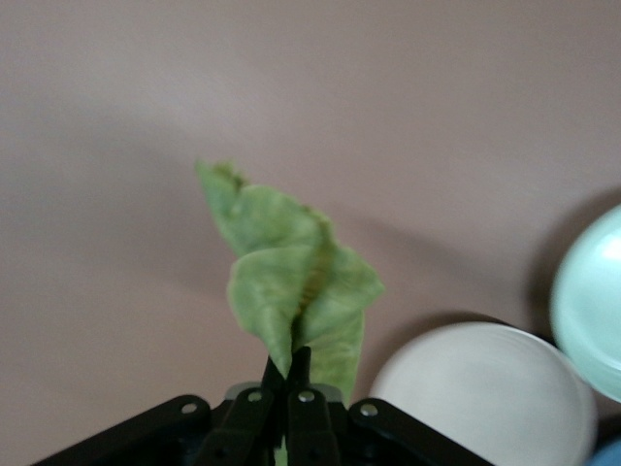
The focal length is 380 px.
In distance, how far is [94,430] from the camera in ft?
1.387

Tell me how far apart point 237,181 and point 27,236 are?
0.351 meters

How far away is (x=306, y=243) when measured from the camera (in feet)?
0.502

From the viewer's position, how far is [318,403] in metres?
0.115

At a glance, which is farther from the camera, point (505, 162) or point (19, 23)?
point (19, 23)

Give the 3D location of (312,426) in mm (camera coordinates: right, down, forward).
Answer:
(0, 50, 99)

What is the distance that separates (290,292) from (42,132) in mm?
360

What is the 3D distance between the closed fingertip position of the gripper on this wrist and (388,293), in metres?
0.213

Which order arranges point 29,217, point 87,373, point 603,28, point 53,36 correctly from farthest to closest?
point 87,373
point 29,217
point 53,36
point 603,28

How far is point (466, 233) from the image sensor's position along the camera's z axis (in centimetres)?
34.3

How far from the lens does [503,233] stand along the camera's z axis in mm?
340

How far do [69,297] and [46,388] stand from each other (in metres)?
0.116

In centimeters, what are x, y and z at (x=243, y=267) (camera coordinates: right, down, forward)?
(-2.9, 1.2, 15.4)

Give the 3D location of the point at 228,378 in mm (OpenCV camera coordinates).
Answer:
(-89, 148, 394)

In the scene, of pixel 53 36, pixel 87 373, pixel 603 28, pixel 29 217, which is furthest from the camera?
pixel 87 373

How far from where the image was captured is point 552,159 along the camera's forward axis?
32.5cm

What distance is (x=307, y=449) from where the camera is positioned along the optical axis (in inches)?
3.44

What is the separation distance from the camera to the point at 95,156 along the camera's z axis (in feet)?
1.204

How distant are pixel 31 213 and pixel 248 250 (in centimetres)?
34.9

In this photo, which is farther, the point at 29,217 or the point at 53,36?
the point at 29,217

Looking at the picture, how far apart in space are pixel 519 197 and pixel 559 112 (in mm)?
78

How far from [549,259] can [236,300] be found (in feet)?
0.998

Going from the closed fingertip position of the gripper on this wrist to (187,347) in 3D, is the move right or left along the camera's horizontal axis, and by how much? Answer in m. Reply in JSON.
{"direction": "left", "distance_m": 0.121}

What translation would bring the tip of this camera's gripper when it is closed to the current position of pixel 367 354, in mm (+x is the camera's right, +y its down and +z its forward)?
(64, 55, 209)

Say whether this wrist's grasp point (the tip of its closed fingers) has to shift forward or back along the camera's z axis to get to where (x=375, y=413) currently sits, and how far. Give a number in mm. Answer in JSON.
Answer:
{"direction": "back", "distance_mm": 56}

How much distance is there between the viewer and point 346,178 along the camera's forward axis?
0.346m
